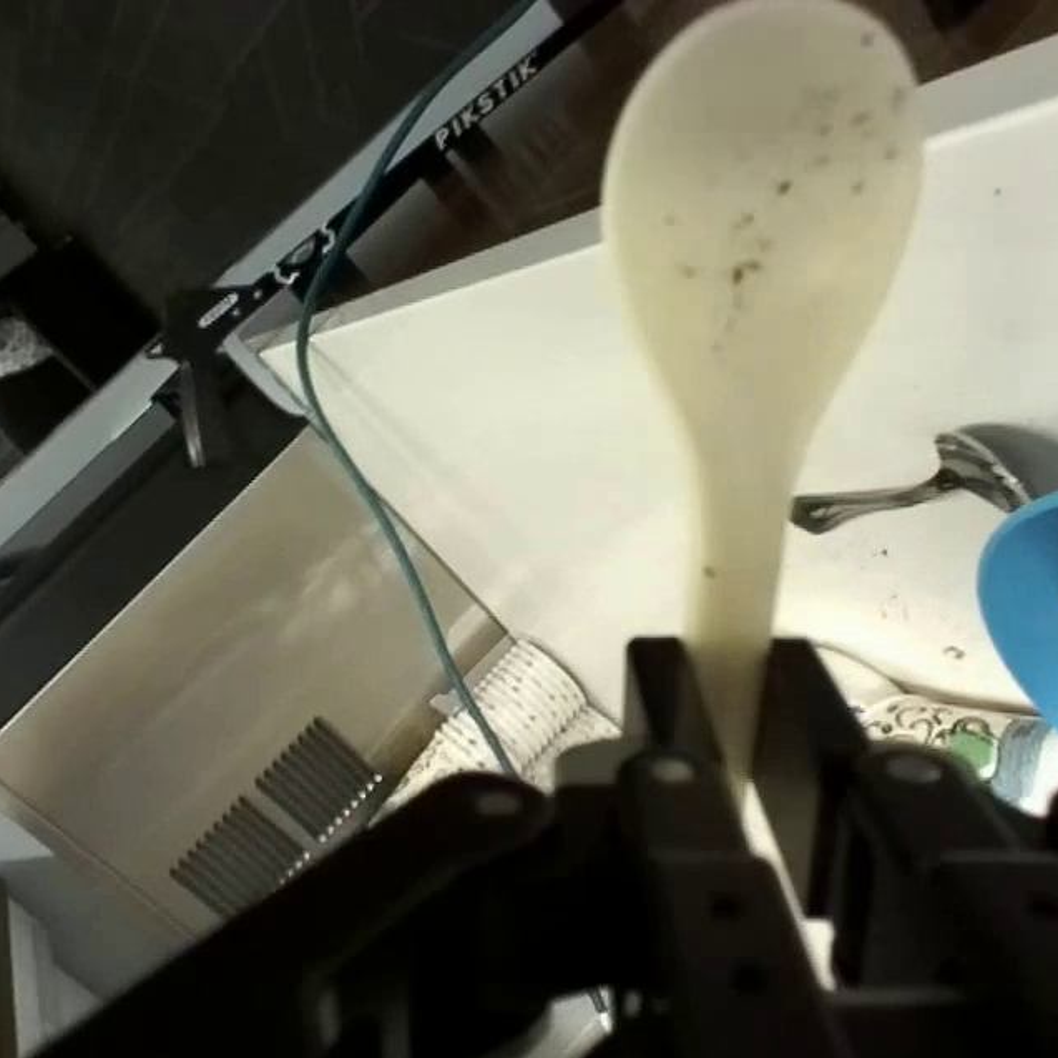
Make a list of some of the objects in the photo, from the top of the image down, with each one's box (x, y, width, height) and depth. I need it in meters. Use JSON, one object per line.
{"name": "silver metal spoon", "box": [791, 432, 244, 103], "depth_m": 0.408}
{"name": "white woven cloth", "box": [387, 641, 233, 168], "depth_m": 1.176}

